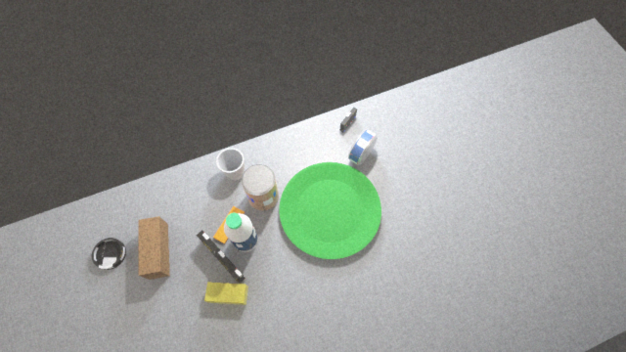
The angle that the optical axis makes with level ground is 66°.
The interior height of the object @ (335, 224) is 1.5 centimetres.
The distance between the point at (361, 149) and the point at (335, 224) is 18.6 centimetres.
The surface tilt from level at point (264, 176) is 0°.
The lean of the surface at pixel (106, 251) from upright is 89°.
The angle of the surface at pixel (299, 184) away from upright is 68°.
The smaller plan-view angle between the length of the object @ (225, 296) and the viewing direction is 87°.
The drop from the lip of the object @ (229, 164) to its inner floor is 7.1 centimetres.
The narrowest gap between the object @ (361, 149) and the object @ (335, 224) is 1.1 centimetres.
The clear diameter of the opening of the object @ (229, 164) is 5.8 centimetres.
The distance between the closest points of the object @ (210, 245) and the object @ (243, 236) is 2.8 centimetres.
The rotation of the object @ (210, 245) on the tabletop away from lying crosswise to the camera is 46°.
